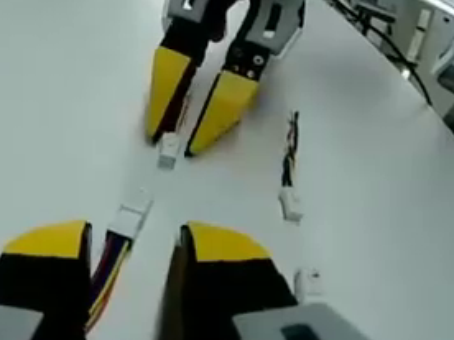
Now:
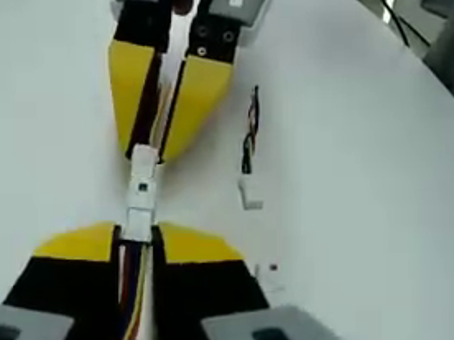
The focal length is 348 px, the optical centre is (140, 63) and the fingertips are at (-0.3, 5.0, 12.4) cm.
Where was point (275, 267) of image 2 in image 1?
[317, 274]
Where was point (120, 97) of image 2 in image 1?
[157, 92]
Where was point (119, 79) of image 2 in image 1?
[158, 77]
